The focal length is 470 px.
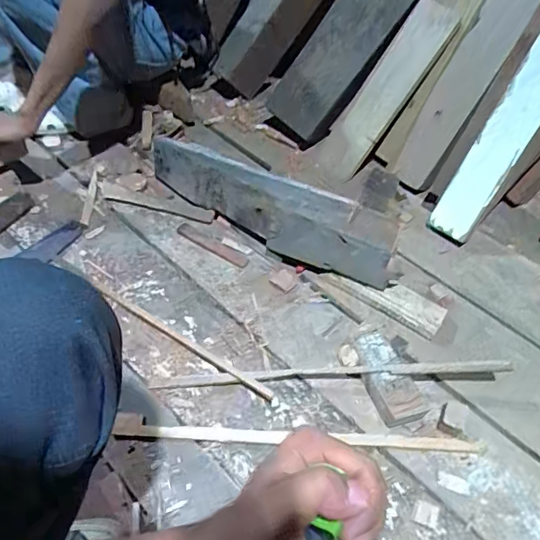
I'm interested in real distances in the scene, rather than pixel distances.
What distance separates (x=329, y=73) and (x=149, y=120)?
1.446ft

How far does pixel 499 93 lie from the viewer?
0.840 metres

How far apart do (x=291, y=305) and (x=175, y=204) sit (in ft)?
1.074

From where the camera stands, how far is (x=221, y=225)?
932 mm

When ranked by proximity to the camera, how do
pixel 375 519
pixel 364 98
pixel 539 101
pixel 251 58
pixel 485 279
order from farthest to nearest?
pixel 251 58 → pixel 364 98 → pixel 485 279 → pixel 539 101 → pixel 375 519

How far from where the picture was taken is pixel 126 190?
0.971m

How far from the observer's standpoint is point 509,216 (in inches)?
39.90

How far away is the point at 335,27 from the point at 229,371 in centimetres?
71.8

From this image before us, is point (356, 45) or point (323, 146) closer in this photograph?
point (356, 45)

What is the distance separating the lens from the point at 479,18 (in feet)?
2.869

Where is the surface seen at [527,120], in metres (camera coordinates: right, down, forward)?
(0.451, -0.261, 0.822)

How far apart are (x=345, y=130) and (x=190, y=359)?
2.053ft

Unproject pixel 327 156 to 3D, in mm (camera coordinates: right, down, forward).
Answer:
(129, -257, 1062)

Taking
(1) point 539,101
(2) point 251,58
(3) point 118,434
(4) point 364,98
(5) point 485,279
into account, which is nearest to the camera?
(3) point 118,434

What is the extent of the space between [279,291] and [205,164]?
0.281 m

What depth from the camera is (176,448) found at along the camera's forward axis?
25.58 inches

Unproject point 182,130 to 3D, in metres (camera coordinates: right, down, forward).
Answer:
(-0.200, -0.318, 1.074)

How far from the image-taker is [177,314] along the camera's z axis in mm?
795

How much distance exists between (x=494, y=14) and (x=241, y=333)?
2.413ft

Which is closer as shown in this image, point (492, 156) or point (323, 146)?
point (492, 156)

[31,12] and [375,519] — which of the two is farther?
[31,12]

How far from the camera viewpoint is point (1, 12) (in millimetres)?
916

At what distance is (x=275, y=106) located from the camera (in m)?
1.102
